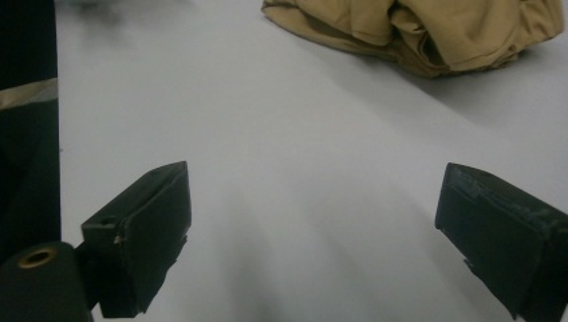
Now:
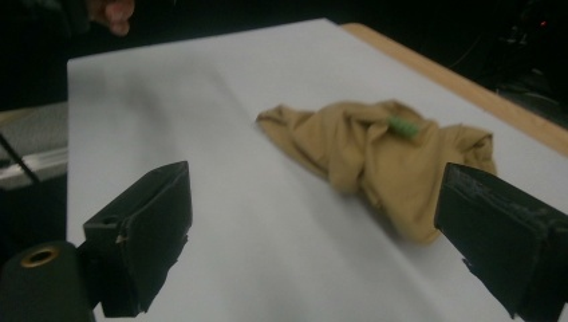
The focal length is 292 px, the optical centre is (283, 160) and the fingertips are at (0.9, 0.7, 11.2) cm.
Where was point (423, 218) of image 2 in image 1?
[478, 36]
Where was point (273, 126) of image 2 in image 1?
[282, 11]
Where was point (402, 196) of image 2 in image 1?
[449, 11]
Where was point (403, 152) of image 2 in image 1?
out of view
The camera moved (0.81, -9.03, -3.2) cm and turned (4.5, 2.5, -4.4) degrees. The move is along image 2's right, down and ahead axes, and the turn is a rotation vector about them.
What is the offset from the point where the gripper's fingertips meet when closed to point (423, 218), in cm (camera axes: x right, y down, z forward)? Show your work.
Match in image 1: (478, 36)
Lens distortion: small
With the camera's turn undone = (478, 36) rotated by (-4.5, -2.5, 4.4) degrees = (463, 79)
Parallax in y = 79 - 218 = -139 px
Pixels from centre = 79 - 160 = -81 px
Depth = (focal length * move down - pixels from centre * move ahead) / parallax = (292 * (-9.03) - (-81) * (-3.2)) / (-139) = (-2636.76 - 259.2) / (-139) = -2895.96 / (-139) = 20.8 cm
Right of the camera = (x - centre x) * depth / focal length = (423 - 283) * 20.8 / 292 = 10.0 cm
Down from the camera = (y - centre y) * depth / focal length = (218 - 160) * 20.8 / 292 = 4.1 cm
Offset = (right, down, depth) - fingertips = (10.0, 4.1, 20.8) - (0.9, 0.7, 11.2) = (9.1, 3.4, 9.6) cm
Is that point where the fingertips would close? no
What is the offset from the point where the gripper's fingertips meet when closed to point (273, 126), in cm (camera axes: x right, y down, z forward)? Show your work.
Match in image 1: (282, 11)
Lens distortion: small
With the camera's turn undone = (282, 11) rotated by (-4.5, -2.5, 4.4) degrees = (280, 39)
Parallax in y = 39 - 126 = -87 px
Pixels from centre = 39 - 160 = -121 px
Depth = (focal length * move down - pixels from centre * move ahead) / parallax = (292 * (-9.03) - (-121) * (-3.2)) / (-87) = (-2636.76 - 387.2) / (-87) = -3023.96 / (-87) = 34.8 cm
Right of the camera = (x - centre x) * depth / focal length = (273 - 283) * 34.8 / 292 = -1.2 cm
Down from the camera = (y - centre y) * depth / focal length = (126 - 160) * 34.8 / 292 = -4.1 cm
Offset = (right, down, depth) - fingertips = (-1.2, -4.1, 34.8) - (0.9, 0.7, 11.2) = (-2.1, -4.8, 23.6) cm
Is that point where the fingertips would close? no
